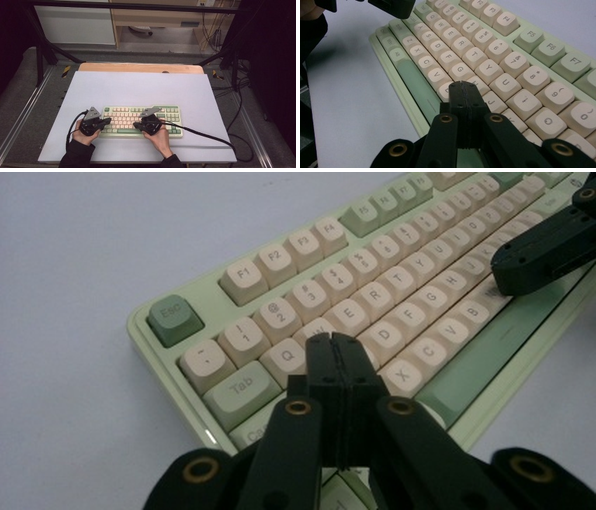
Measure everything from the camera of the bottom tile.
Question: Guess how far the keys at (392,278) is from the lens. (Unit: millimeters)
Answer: Estimated at 160 mm.

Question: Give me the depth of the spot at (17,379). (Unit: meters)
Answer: Roughly 0.15 m.

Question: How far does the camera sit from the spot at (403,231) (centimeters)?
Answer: I'd say 18 cm.

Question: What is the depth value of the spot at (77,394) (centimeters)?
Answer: Close to 15 cm.

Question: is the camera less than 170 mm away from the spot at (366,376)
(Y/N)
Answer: Y

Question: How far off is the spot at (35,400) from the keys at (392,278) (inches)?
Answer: Around 7 in.

